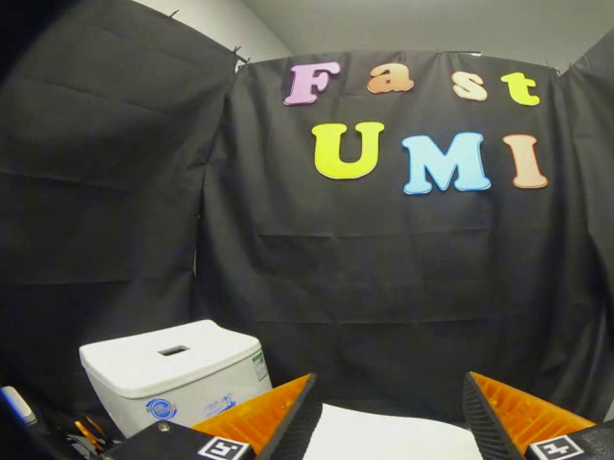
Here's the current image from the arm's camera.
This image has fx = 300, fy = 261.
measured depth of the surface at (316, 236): 46.8 inches.
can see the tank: Yep.
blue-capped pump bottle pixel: Blue-capped pump bottle not found.
